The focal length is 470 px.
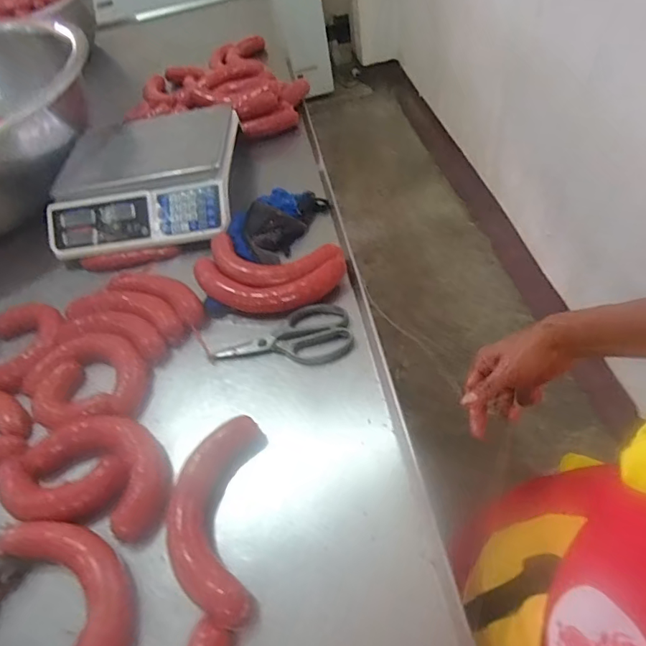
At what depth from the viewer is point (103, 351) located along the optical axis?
68.4 cm

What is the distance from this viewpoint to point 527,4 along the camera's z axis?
113.3cm

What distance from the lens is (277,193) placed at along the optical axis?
814 mm

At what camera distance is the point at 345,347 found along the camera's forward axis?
2.108 feet

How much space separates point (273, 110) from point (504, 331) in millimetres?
1038

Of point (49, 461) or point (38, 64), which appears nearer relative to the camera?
point (49, 461)

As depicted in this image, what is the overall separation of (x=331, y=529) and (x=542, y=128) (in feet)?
4.428

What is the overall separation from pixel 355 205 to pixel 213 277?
1.551 metres

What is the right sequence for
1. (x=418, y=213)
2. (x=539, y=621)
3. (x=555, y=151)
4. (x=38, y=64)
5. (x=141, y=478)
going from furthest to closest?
(x=418, y=213)
(x=555, y=151)
(x=38, y=64)
(x=141, y=478)
(x=539, y=621)

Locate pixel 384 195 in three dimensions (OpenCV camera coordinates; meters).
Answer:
(0.267, -0.554, 2.046)

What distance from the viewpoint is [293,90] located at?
39.96 inches

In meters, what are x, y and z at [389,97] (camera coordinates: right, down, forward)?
(0.351, -1.190, 2.489)

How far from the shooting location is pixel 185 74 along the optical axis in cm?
120.6

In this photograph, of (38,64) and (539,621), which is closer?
(539,621)

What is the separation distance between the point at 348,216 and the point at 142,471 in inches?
70.22

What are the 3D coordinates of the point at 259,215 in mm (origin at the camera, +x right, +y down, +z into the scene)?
(-105, -177, 775)

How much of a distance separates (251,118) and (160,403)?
66.0cm

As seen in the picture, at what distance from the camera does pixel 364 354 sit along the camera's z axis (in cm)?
63.5

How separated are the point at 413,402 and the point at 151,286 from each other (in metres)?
0.907

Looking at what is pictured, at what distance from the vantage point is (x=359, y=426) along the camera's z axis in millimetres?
564

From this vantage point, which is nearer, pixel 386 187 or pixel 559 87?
pixel 559 87

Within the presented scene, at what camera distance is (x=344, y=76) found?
2519mm

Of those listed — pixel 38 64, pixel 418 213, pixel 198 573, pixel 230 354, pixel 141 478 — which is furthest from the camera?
pixel 418 213
